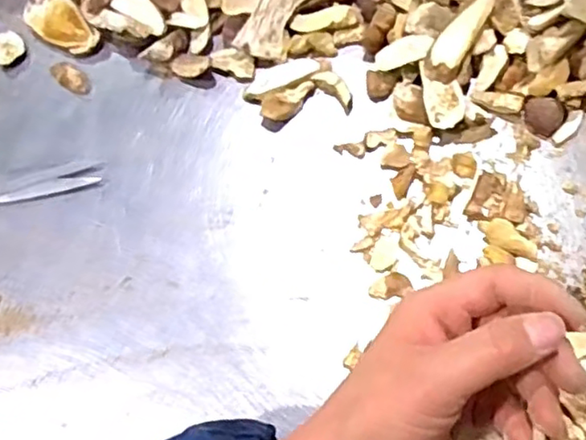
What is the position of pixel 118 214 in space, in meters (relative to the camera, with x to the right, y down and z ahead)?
(-0.101, -0.005, 0.401)

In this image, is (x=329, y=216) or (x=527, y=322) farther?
(x=329, y=216)

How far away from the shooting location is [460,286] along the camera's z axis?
0.278m

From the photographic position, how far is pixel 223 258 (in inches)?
15.01

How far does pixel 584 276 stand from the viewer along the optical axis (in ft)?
1.109

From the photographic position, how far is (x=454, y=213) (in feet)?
1.193

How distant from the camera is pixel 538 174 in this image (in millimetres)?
366

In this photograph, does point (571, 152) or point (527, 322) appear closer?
point (527, 322)

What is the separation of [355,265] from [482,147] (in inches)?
4.25

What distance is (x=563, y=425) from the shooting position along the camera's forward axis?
316 mm

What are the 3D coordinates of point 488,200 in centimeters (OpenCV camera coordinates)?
(11.7, -1.2, 36.1)

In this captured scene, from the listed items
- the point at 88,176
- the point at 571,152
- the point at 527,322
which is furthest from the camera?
the point at 88,176

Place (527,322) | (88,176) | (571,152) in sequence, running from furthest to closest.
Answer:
(88,176), (571,152), (527,322)

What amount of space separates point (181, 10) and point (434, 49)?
0.176 m

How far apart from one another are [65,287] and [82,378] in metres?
0.052

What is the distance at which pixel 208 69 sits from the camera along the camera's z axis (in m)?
0.418

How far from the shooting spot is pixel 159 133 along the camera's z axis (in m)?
0.415

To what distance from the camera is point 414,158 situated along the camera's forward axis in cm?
37.8

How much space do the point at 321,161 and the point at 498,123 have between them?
0.115 m

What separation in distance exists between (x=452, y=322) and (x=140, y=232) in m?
0.203

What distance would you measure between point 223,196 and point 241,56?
9.7 cm

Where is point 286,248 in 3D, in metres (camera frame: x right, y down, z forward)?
(-0.002, 0.016, 0.377)
